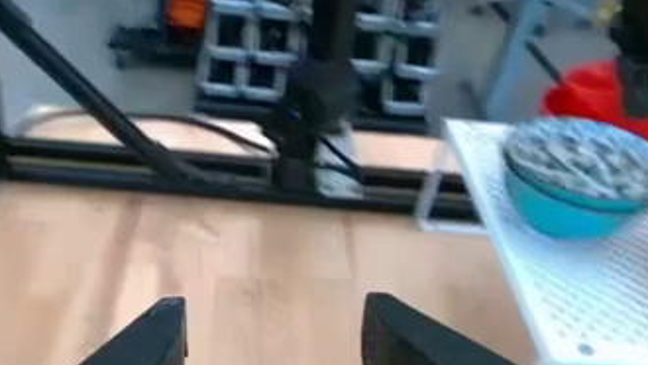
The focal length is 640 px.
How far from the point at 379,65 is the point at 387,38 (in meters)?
0.10

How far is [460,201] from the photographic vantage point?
802 mm

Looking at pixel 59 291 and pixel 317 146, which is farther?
pixel 317 146

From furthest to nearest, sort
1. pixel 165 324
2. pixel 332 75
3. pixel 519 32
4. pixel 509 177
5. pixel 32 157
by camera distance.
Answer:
pixel 519 32
pixel 32 157
pixel 332 75
pixel 509 177
pixel 165 324

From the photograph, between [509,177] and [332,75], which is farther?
[332,75]

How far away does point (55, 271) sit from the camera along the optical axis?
60.7cm

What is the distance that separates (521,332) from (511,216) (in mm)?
149

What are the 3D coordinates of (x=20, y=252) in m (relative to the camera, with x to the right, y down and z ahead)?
(-0.317, 0.073, 0.621)

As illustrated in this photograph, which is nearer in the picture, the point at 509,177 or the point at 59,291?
the point at 509,177

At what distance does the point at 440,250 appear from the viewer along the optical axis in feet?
2.45

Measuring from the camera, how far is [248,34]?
2.40m

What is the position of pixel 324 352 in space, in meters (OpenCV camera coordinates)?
(-0.001, 0.157, 0.590)

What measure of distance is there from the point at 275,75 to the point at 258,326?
1939mm

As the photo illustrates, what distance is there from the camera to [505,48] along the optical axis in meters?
2.80

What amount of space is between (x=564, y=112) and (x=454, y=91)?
7.792 feet

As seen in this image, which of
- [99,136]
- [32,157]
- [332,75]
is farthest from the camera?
[99,136]

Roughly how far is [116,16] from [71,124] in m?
2.50

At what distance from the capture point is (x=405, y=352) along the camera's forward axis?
87 mm

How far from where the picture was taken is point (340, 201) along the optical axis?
77.1cm

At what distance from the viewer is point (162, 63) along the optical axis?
112.13 inches

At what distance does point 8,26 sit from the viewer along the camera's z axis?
1.983ft

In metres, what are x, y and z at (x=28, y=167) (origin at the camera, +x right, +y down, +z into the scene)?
(-0.354, -0.019, 0.717)

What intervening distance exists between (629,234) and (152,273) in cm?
43.2
